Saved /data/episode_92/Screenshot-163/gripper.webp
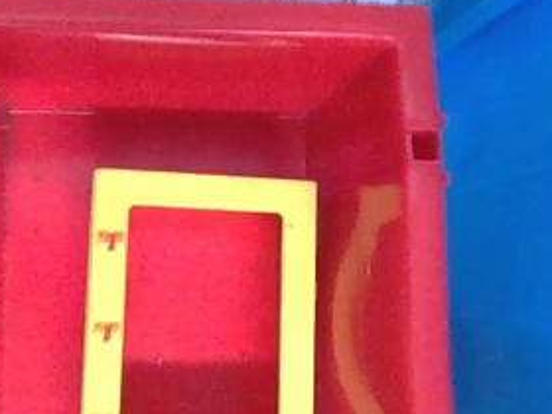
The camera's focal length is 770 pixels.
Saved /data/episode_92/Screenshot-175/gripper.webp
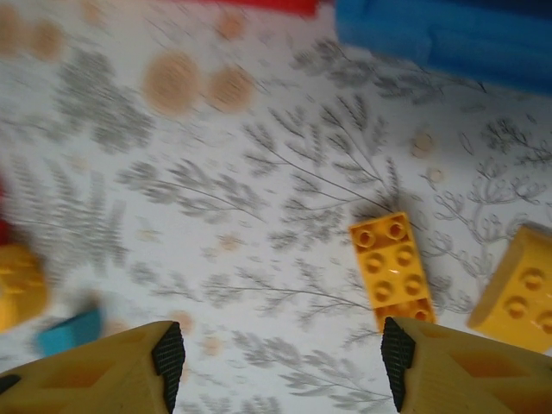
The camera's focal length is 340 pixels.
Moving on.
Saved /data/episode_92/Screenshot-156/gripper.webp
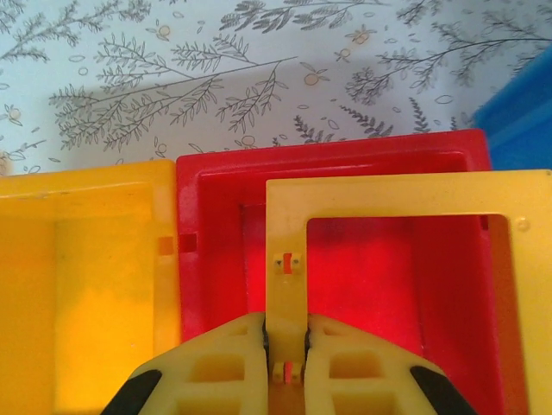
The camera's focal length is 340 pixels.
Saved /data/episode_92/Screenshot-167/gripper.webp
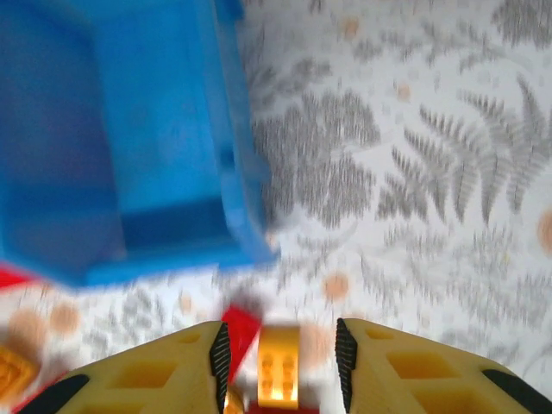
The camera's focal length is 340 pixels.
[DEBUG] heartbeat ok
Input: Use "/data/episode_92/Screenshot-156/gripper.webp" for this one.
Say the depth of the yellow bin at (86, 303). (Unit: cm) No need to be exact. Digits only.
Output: 21
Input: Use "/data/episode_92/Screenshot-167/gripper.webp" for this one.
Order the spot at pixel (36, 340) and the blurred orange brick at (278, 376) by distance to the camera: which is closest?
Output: blurred orange brick at (278, 376)
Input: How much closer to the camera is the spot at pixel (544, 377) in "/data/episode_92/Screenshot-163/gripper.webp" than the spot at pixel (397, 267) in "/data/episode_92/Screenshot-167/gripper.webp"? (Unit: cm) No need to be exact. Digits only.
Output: 8
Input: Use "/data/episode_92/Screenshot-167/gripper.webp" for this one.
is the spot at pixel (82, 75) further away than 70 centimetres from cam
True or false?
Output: false
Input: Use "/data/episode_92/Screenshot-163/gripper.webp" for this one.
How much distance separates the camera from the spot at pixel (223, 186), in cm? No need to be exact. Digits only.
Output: 22
